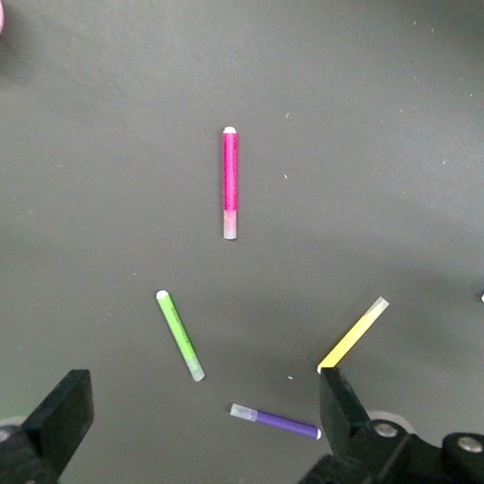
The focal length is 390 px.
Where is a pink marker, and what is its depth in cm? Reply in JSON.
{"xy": [230, 136], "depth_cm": 45.6}
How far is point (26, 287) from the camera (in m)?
0.504
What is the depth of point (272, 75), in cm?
45.2
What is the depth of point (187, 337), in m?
0.517
